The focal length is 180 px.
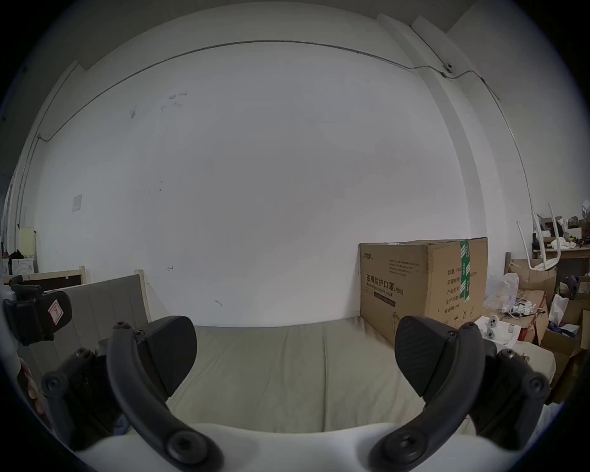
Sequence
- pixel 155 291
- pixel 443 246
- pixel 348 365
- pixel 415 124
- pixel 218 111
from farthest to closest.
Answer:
pixel 415 124, pixel 218 111, pixel 155 291, pixel 348 365, pixel 443 246

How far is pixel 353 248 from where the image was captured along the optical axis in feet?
3.725

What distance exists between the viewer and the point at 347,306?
1.115 meters

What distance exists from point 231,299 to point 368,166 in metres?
1.299

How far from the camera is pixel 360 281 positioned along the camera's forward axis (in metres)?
1.130

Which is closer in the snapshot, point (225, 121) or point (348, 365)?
point (348, 365)

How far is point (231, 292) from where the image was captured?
104.3 cm

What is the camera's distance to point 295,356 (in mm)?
708

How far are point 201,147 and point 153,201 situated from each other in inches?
20.02

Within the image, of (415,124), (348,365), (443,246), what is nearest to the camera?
(443,246)

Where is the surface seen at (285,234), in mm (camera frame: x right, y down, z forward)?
(-59, -11, 1093)

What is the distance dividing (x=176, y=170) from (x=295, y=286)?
1.143 m

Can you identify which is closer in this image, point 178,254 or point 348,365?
point 348,365

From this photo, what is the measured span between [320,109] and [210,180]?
3.182 feet

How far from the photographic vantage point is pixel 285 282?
1.081m

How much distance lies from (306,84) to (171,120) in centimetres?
115.4

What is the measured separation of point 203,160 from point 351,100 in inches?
49.99

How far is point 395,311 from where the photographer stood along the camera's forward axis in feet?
2.363

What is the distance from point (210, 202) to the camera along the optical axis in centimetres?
105.1

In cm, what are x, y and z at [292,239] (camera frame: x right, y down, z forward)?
(-1.4, 1.8, 109.7)

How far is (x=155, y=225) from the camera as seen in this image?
997mm

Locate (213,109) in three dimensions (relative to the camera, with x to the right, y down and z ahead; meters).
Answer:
(-0.632, -0.980, 1.071)

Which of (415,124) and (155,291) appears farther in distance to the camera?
(415,124)
